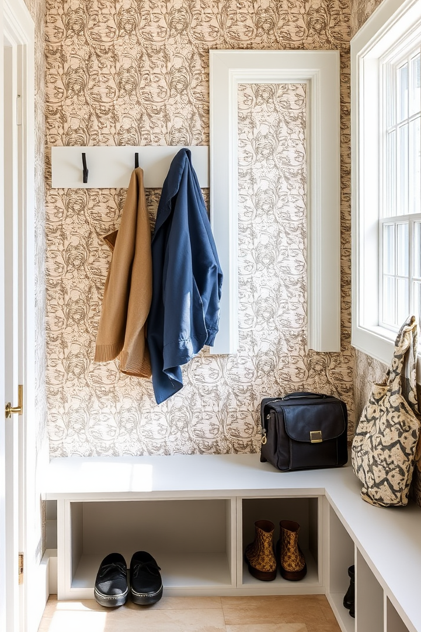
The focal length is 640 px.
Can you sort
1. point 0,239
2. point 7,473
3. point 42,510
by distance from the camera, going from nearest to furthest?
point 0,239 → point 7,473 → point 42,510

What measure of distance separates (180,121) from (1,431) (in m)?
1.57

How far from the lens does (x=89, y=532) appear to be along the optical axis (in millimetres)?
2820

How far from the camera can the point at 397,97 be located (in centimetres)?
242

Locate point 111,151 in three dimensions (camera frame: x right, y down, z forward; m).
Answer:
(-0.42, -0.71, 2.70)

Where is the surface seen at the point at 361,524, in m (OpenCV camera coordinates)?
(0.49, 0.68, 2.13)

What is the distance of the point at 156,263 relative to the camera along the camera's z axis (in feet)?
8.63

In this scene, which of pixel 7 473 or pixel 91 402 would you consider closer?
pixel 7 473

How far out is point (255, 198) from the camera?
2801mm

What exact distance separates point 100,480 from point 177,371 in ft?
1.71

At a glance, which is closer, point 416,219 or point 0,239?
point 0,239

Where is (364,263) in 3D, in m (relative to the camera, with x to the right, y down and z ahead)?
(0.65, -0.22, 2.66)

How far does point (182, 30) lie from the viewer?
106 inches

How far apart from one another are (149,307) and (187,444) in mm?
672

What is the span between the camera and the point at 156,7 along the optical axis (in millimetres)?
2678

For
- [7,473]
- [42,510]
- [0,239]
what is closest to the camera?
[0,239]

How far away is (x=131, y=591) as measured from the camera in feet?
8.15

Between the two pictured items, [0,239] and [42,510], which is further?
[42,510]

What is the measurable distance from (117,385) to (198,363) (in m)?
0.37

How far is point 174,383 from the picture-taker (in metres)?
2.67

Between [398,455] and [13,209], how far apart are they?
1.49 metres

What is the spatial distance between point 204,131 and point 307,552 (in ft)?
6.24

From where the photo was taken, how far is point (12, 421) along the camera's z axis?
2.07 m
